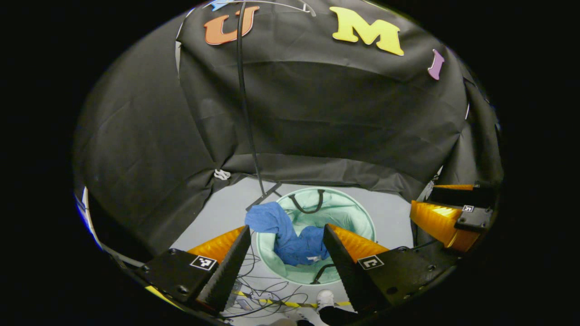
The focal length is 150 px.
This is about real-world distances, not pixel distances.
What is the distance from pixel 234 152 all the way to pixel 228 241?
86.6 centimetres

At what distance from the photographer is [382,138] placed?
668 mm

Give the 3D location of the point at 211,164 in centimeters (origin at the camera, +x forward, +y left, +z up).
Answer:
(91.8, 55.8, 1.3)

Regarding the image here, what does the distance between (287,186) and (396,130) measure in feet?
2.455

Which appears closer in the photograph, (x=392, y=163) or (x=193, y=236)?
(x=193, y=236)

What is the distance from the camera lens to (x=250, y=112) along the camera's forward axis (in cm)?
65.0

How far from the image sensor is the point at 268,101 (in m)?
0.593

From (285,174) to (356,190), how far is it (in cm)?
55.1

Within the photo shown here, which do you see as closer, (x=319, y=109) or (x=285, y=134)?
(x=319, y=109)

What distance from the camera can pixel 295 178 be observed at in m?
0.884

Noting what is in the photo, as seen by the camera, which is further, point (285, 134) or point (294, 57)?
point (285, 134)

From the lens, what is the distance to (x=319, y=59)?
1.357ft

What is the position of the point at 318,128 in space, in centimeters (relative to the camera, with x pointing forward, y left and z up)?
(68.0, -13.8, 20.9)

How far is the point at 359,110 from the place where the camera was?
569mm

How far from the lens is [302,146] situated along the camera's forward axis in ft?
2.567

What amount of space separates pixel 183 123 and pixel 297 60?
0.680 m

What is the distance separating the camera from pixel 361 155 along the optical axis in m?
0.789
